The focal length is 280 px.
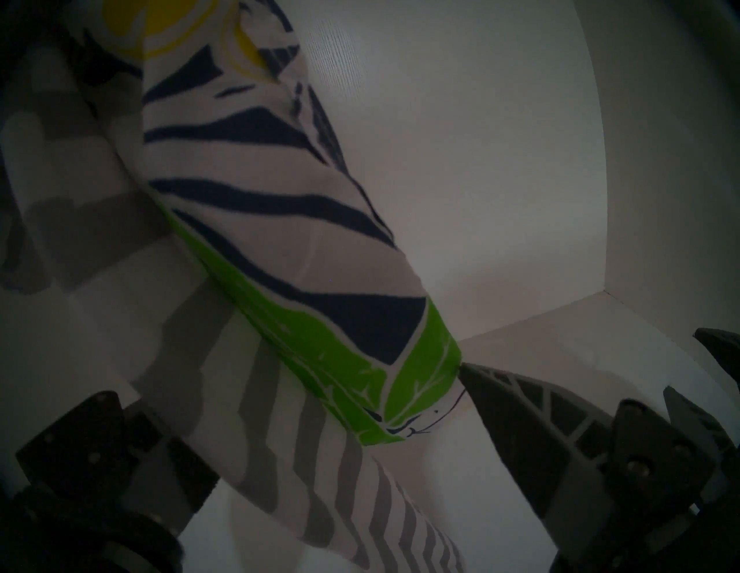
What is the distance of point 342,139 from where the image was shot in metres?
0.411

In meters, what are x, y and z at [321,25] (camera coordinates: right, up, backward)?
(-0.066, 0.363, -0.337)

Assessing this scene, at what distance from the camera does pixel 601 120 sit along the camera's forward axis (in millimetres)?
412

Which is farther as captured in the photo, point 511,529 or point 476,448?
point 476,448

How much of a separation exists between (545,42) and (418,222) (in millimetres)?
364

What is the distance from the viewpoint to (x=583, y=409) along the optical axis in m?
0.065

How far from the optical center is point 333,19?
13.16 inches

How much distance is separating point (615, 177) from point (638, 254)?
14.9cm

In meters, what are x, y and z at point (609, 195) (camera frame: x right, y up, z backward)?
(0.463, 0.172, -0.470)

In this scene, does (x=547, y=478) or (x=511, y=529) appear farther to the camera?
(x=511, y=529)

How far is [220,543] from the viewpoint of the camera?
0.351 m

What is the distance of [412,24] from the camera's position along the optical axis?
0.345 meters

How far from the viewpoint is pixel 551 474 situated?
0.197 ft

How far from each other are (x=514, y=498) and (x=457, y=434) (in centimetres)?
12.5

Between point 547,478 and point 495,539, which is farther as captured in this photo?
point 495,539

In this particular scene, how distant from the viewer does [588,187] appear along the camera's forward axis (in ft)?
1.533

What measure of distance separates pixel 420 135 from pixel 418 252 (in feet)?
0.629

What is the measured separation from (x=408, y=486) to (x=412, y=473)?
0.021 meters

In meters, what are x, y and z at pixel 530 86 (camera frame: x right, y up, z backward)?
(0.259, 0.316, -0.389)

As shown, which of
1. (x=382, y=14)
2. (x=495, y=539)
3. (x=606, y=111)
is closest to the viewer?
(x=495, y=539)

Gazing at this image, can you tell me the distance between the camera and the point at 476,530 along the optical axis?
0.962 feet

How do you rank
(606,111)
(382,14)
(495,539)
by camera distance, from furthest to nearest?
(606,111) → (382,14) → (495,539)

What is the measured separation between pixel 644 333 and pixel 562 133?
0.394m
